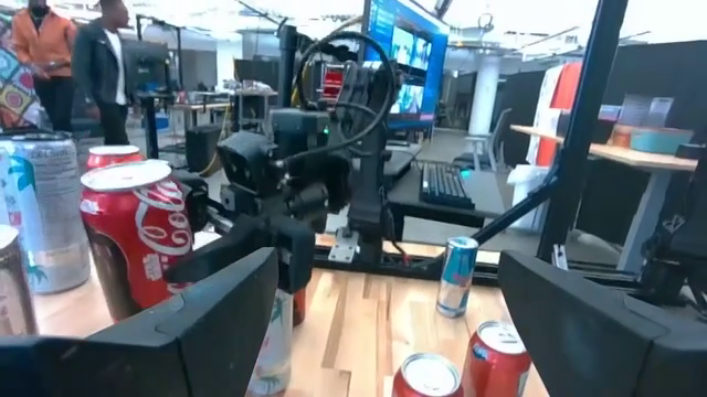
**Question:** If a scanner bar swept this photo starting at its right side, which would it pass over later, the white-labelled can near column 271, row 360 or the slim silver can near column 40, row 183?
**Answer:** The slim silver can

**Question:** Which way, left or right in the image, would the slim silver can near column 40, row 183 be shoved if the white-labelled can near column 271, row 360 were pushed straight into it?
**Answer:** Left

